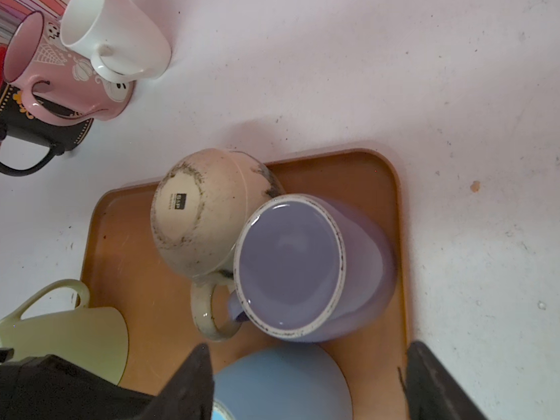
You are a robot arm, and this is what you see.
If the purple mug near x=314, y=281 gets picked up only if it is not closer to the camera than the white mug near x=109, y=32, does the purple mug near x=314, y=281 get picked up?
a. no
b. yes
a.
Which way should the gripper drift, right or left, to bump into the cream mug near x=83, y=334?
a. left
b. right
a.
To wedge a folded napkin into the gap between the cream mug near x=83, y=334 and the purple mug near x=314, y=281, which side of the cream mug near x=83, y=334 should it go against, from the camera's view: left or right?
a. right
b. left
a.
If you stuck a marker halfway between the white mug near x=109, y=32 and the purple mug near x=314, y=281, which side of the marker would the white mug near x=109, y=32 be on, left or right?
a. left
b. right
a.
